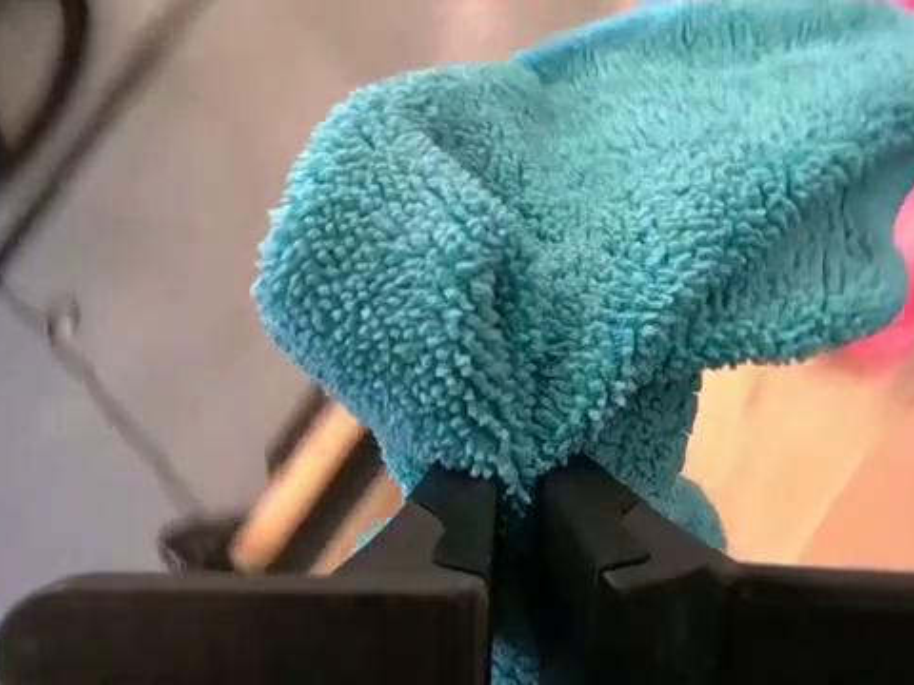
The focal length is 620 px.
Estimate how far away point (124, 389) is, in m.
1.392
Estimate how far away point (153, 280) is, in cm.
142.0
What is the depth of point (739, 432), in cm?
29.4
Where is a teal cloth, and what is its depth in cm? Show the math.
Location: (585, 217)
Edge pixels: (257, 282), (905, 270)
Span in the image = sqrt((905 - 257)^2 + (282 - 270)^2) = 648 px
Actual span ≈ 10.5 cm
Depth = focal length * actual span / span in the image = 620 * 10.5 / 648 = 10.0 cm
